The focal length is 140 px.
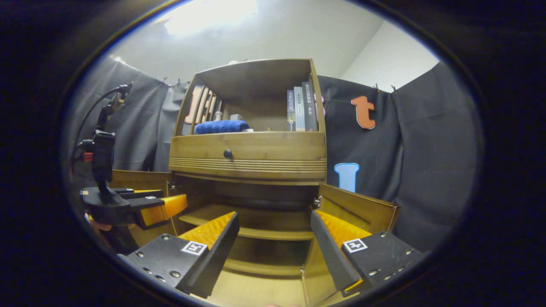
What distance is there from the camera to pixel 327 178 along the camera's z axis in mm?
721

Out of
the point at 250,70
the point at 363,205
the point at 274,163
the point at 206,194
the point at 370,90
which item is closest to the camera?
the point at 363,205

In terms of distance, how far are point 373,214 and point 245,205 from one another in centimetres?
64.5

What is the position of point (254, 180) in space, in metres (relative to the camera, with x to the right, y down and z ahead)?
(-0.054, 0.077, 0.375)

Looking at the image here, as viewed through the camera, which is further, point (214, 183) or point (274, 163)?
point (214, 183)

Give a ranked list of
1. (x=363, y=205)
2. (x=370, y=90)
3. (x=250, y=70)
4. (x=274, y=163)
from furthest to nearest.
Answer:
(x=370, y=90), (x=250, y=70), (x=274, y=163), (x=363, y=205)

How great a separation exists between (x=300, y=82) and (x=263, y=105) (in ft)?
0.96

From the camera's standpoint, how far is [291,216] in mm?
540

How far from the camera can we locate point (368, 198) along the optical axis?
0.489ft

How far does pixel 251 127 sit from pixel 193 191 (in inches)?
20.55

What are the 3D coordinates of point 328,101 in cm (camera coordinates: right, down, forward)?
(36.9, -42.0, 80.3)

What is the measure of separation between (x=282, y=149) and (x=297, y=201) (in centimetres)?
42.0

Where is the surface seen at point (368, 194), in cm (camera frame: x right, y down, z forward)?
(59.6, 26.9, 68.0)

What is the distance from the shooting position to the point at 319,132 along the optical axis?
0.37 metres

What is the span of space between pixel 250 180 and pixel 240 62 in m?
0.59

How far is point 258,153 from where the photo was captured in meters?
0.38

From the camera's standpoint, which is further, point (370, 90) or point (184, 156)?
point (370, 90)

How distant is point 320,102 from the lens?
407mm

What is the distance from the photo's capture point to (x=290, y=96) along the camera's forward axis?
551 mm

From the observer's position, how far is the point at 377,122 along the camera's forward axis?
0.72 m

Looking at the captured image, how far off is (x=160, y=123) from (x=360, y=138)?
1.38m

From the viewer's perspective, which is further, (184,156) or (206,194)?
(206,194)

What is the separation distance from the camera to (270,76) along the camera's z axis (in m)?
0.60
